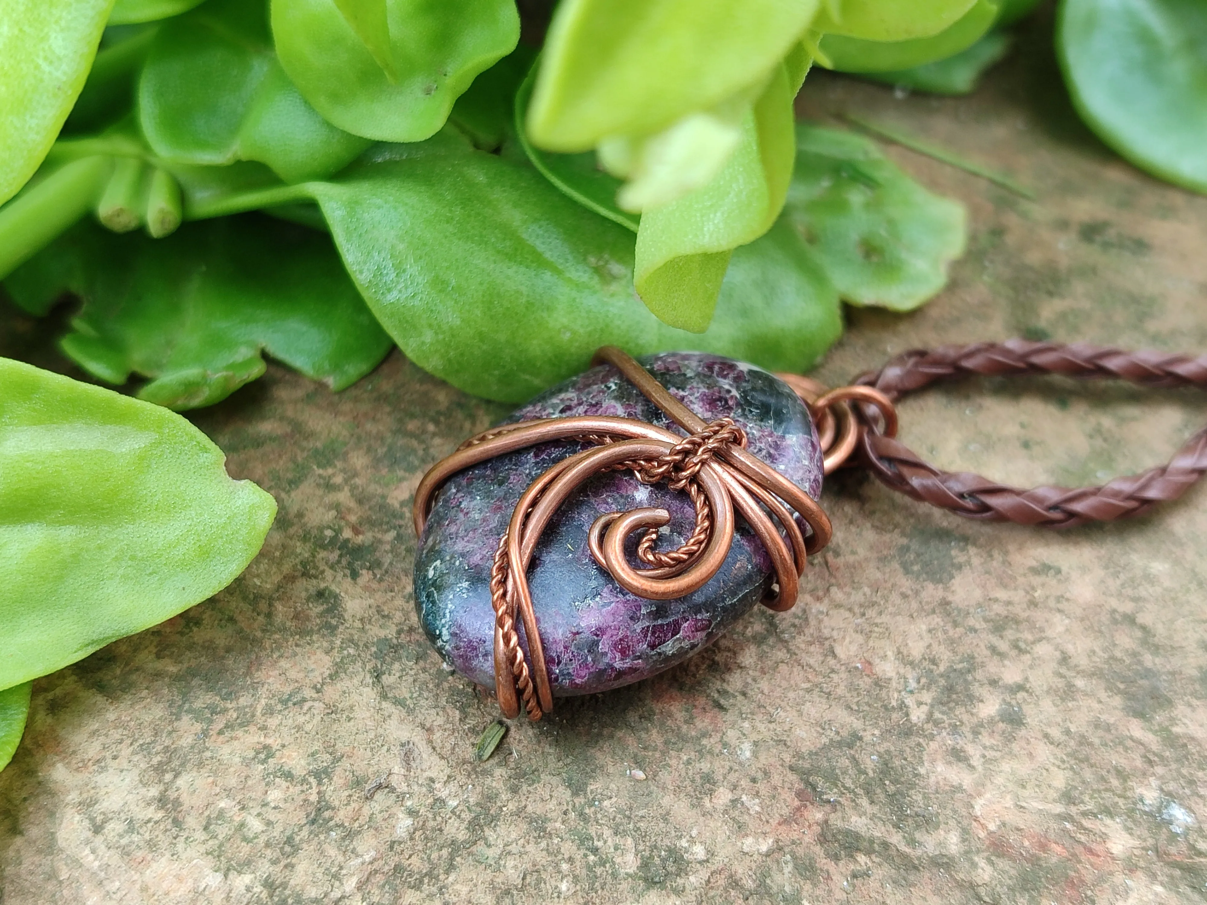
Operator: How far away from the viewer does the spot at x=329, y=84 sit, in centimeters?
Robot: 10.1
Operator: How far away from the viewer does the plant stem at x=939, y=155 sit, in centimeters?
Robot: 14.4
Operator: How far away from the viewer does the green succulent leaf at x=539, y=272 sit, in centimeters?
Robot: 11.1
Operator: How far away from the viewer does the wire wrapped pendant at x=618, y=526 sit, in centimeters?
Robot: 9.6
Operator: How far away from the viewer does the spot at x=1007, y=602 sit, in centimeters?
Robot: 11.0
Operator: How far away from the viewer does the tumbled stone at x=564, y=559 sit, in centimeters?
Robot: 9.7
